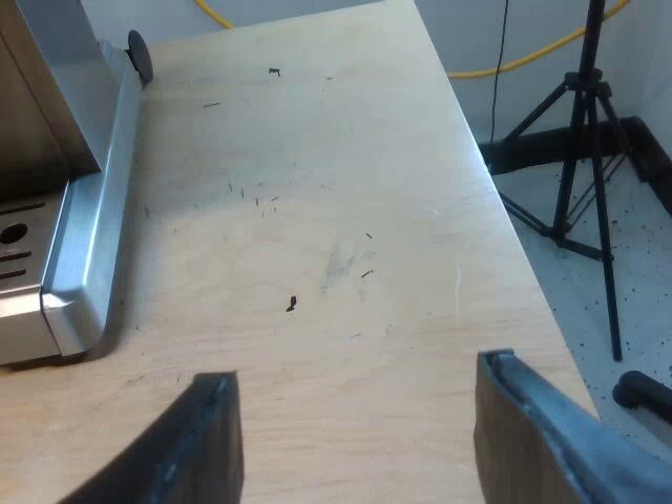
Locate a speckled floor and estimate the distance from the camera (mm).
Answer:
[651,242], 1438 mm

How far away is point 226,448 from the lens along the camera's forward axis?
0.111 meters

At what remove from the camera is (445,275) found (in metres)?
0.438

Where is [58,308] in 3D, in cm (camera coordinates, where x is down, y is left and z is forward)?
(2.7, 17.3, 38.9)

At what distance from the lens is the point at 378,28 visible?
67.7 cm

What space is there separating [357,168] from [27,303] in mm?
265

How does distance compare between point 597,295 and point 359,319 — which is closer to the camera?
point 359,319

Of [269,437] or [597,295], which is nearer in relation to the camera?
[269,437]

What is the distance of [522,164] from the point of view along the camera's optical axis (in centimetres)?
162.3

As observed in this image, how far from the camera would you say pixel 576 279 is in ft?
4.526

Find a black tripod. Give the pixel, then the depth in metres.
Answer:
[588, 126], 1.252 metres

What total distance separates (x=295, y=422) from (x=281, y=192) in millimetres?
208

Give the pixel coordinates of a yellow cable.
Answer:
[547,48]

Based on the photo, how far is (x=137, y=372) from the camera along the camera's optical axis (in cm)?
41.3

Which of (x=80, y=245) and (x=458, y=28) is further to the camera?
(x=458, y=28)

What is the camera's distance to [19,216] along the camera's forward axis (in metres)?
0.441

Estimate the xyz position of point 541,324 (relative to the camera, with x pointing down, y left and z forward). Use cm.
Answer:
(3.8, -12.2, 40.1)

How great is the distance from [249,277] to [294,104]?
214 millimetres

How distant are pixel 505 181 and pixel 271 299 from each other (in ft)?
4.176

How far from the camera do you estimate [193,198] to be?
524 millimetres
